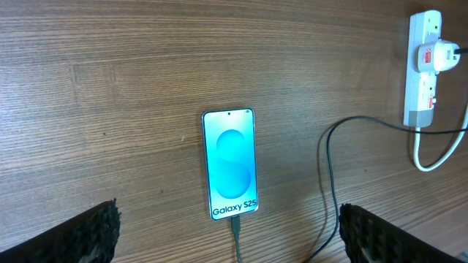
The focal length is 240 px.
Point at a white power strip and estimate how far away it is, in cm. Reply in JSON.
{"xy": [426, 20], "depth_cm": 41.1}
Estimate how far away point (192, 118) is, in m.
0.29
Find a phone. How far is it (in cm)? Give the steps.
Location: (228, 124)
Opposite edges: (227, 110), (236, 214)
Span in the image = √((236 − 227)² + (214 − 110)²) = 104 px
Physical span ≈ 14.3 cm
Distance = focal length × physical span ÷ span in the image = 240 × 14.3 ÷ 104 = 33.0 cm
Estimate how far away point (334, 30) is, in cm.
36.4
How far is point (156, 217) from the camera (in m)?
0.29
